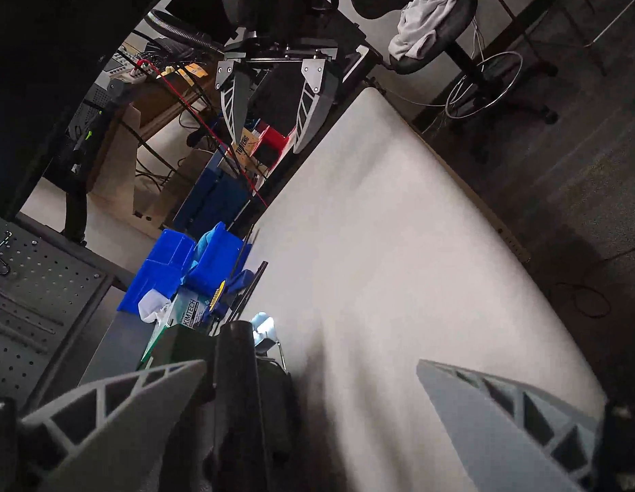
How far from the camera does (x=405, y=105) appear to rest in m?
2.361

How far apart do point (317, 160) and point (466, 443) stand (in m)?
0.541

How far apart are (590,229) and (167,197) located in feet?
4.697

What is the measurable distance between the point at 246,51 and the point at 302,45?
0.232ft

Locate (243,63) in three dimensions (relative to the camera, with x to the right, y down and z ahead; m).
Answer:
(-0.082, -0.206, 0.365)

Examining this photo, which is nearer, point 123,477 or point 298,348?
point 123,477

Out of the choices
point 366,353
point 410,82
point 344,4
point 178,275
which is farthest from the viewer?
point 410,82

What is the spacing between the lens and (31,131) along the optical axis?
454 mm

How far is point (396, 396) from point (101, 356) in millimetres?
593

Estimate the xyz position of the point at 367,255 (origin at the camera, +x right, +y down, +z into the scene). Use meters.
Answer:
(0.043, 0.008, 0.281)

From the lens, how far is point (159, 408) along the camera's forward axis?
8.2 cm

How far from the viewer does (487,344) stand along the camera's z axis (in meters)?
0.150

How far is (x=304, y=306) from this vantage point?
0.324 metres

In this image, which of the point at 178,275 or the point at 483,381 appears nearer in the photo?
the point at 483,381

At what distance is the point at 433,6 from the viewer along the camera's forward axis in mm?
1303

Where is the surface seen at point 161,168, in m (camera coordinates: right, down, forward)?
(-0.620, -0.318, 1.295)

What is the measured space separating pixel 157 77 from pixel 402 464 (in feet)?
3.940

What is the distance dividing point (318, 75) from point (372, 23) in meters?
2.069

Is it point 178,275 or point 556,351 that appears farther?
point 178,275

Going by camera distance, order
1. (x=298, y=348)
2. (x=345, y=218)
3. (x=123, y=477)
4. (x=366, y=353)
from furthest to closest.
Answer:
(x=345, y=218) > (x=298, y=348) > (x=366, y=353) > (x=123, y=477)

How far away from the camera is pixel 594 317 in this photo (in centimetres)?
84.2

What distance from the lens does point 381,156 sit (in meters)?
0.371

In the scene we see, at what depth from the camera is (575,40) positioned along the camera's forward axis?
1499 mm
